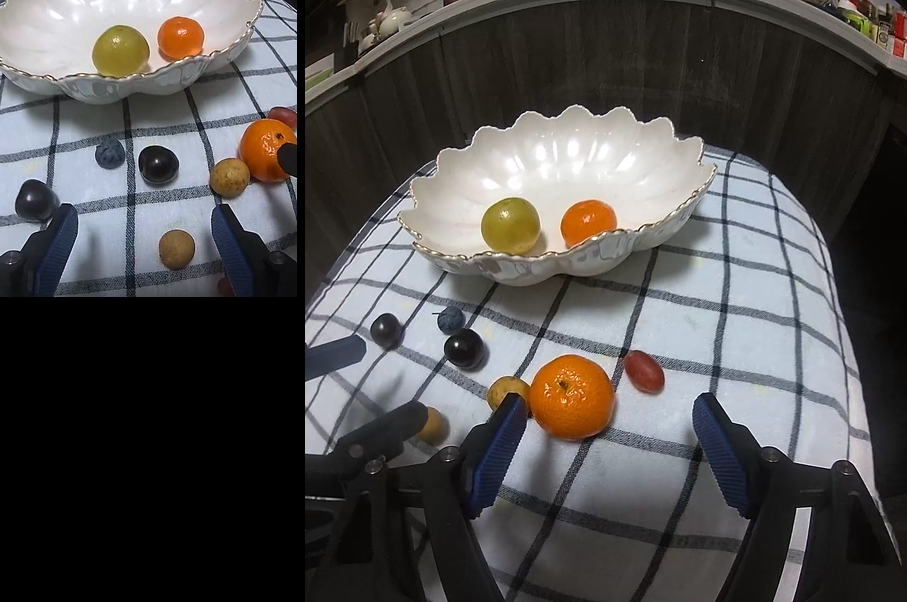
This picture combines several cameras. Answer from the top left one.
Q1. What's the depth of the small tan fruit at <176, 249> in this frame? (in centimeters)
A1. Depth: 13.5 centimeters.

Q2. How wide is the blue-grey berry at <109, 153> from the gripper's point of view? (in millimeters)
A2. I'd say 22 millimeters.

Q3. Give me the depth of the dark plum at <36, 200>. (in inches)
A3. Around 6.0 inches.

